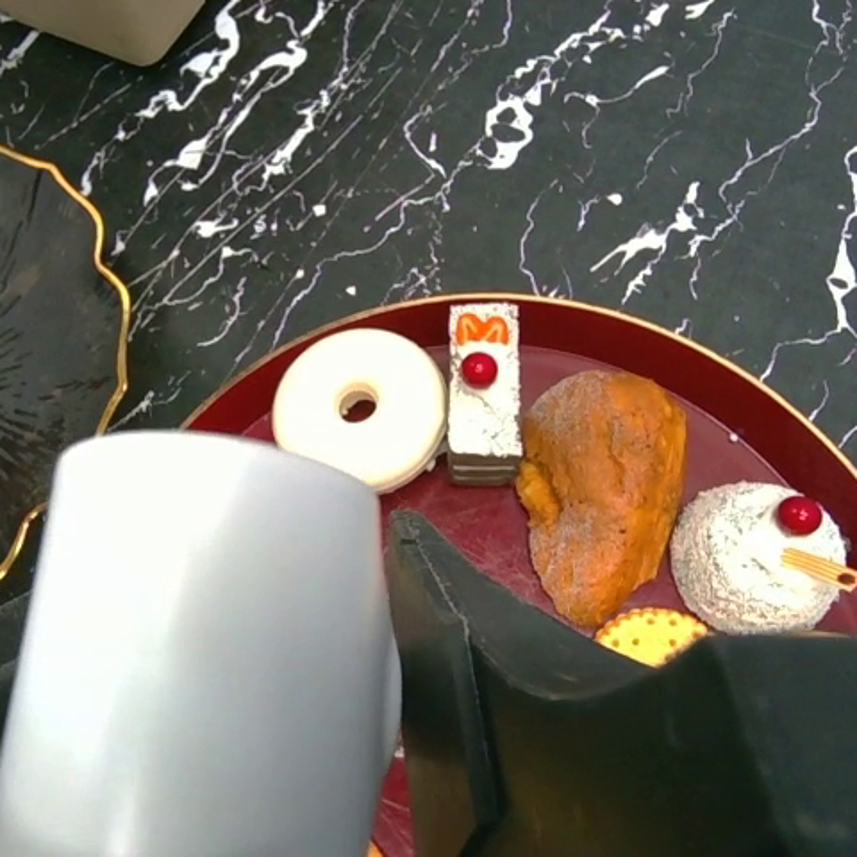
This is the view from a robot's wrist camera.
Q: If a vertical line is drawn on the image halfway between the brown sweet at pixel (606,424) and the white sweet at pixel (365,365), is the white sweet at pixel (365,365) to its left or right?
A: left
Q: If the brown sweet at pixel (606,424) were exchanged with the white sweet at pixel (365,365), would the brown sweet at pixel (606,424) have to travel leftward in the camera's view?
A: yes
